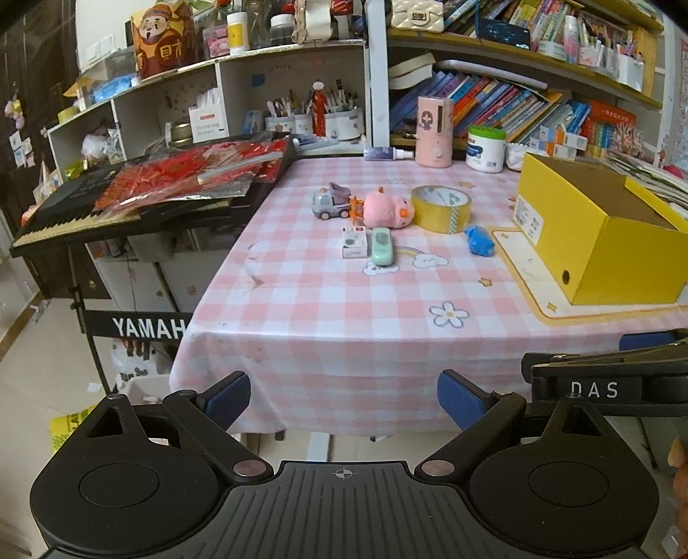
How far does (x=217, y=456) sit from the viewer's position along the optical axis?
6.3 cm

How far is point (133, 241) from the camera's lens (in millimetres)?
979

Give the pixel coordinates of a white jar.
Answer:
(486, 148)

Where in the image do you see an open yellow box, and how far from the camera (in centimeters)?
(602, 232), 24.5 centimeters

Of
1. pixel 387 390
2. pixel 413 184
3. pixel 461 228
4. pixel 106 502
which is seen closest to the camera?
pixel 106 502

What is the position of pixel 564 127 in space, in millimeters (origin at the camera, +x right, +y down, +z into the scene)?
(648, -503, 689)

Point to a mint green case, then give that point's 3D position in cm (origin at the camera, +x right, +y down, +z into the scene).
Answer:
[382, 246], at (4.3, -6.0, 37.6)

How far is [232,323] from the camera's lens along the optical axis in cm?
31.5

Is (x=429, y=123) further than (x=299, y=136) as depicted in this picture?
No

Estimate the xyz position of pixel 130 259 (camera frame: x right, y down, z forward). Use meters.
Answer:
(-0.833, -0.148, 1.043)

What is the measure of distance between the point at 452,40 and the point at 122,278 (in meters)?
1.421

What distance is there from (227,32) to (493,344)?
36.63 inches

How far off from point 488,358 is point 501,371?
0.031 meters

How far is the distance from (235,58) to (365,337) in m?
0.833

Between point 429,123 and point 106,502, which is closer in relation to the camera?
point 106,502

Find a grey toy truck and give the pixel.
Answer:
[330, 203]

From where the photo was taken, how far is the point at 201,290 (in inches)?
45.53

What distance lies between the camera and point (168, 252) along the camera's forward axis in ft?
3.384

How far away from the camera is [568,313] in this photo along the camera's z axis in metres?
0.300

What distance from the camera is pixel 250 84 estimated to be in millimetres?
853

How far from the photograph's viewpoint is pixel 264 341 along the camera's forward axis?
0.306 m

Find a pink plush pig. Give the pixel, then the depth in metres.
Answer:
(388,210), 0.418 metres

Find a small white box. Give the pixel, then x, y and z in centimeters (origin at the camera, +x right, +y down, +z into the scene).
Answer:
(355,242), at (1.2, -6.8, 39.4)
